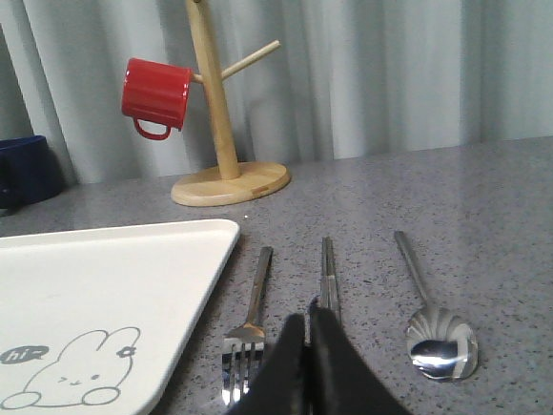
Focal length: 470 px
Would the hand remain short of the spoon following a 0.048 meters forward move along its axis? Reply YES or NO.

YES.

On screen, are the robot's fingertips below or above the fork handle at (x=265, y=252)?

Below.

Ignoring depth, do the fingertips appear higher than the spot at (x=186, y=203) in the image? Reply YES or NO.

NO.

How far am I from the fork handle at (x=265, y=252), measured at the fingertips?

Around 0.287 meters.

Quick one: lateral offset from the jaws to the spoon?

Right by 0.071 meters.

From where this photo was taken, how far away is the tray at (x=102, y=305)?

Around 0.351 meters.

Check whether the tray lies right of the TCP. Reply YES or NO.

NO.

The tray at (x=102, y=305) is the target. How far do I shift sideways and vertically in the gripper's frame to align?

Left by 0.153 meters, then down by 0.113 meters.

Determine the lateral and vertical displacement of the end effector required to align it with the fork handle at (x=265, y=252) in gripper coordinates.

Left by 0.036 meters, then down by 0.097 meters.

